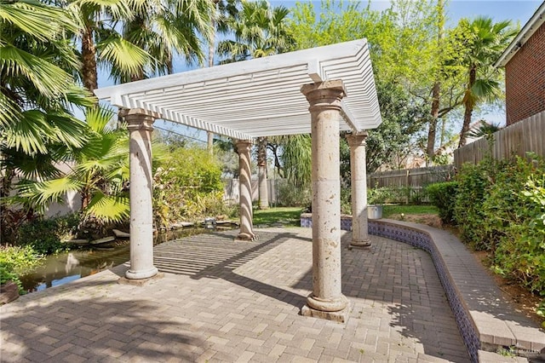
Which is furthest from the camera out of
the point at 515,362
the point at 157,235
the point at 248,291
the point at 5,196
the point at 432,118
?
the point at 432,118

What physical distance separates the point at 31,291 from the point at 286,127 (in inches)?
229

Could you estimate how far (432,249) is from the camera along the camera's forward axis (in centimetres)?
598

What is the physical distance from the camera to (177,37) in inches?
358

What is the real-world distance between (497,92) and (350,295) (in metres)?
15.1

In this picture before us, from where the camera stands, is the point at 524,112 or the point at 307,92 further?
the point at 524,112

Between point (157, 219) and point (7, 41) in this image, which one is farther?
point (157, 219)

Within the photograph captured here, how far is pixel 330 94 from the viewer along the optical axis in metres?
3.38

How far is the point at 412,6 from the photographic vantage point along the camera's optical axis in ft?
49.8

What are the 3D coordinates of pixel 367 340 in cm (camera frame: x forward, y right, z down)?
(295, 94, 158)

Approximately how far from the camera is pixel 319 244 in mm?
3475

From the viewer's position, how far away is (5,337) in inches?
124

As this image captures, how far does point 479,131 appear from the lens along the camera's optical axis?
11656 mm

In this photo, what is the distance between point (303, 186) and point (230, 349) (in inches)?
525

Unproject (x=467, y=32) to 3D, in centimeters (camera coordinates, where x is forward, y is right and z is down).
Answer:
(1411, 925, -706)

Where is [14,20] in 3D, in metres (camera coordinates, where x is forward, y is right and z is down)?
(4.57, -3.98, -2.47)

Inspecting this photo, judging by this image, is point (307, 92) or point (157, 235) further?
point (157, 235)

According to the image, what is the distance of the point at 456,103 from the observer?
729 inches

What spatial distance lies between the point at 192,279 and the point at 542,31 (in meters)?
11.4

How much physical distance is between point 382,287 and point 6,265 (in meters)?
5.95

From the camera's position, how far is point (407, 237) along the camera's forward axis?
743cm

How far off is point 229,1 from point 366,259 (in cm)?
1538

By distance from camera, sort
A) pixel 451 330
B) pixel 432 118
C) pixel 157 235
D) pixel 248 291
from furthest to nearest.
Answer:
pixel 432 118 → pixel 157 235 → pixel 248 291 → pixel 451 330
